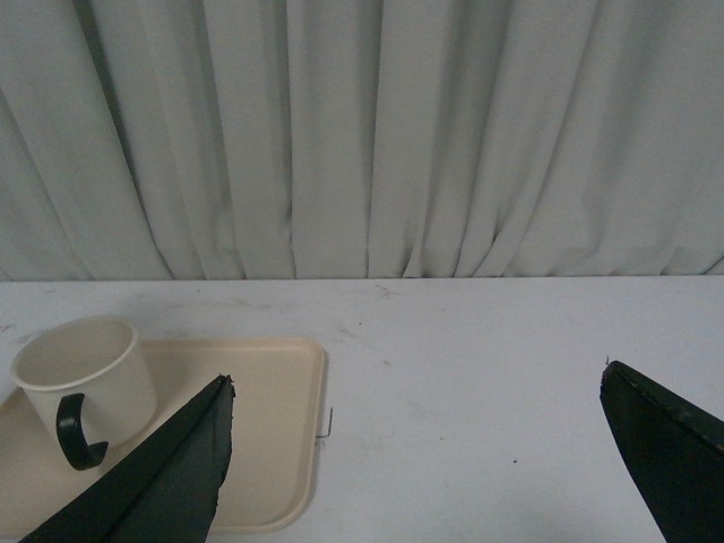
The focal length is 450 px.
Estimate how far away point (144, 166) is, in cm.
54.1
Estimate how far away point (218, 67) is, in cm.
45.5
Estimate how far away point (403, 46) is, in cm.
44.2
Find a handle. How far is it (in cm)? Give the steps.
Location: (84, 455)
Endpoints: (61, 398), (94, 465)
Apparent size = √((94 - 61)² + (465 - 398)²) = 75 px
Actual size ≈ 5.7 cm
Depth = focal length × actual size / apparent size = 450 × 5.7 / 75 = 34.2 cm
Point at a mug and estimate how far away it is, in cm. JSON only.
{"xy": [92, 410], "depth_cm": 35.6}
